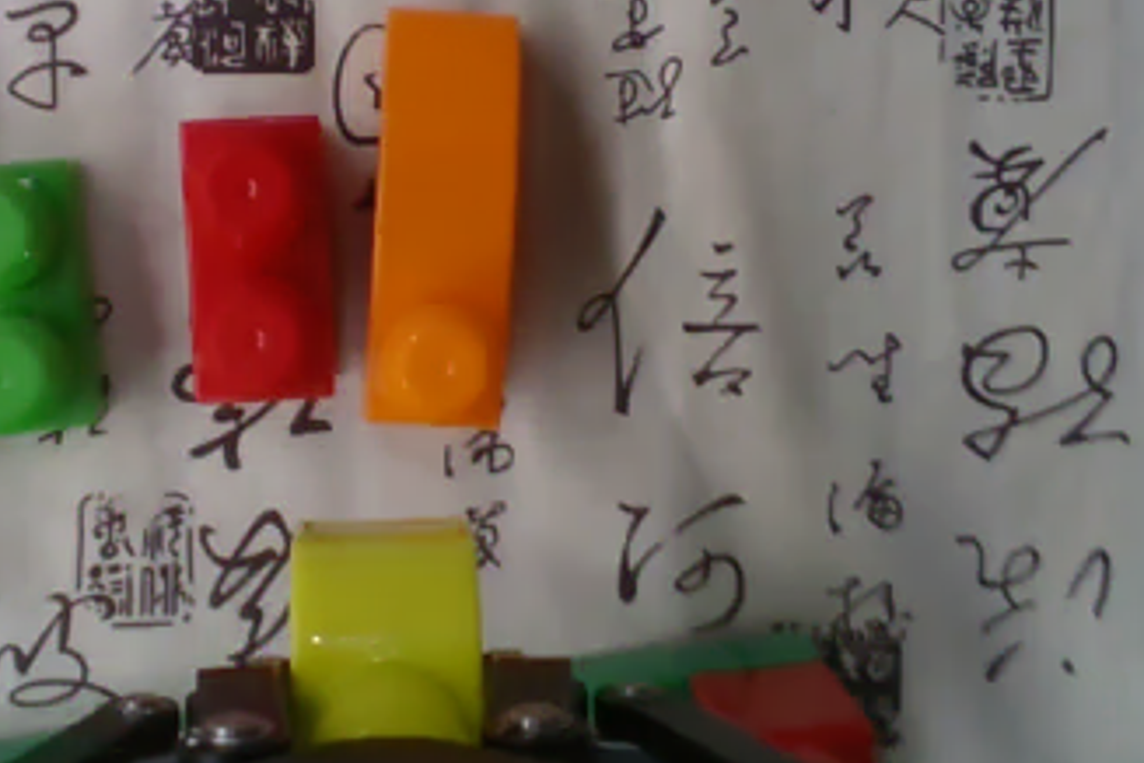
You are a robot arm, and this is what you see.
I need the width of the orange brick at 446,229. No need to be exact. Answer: About 3cm
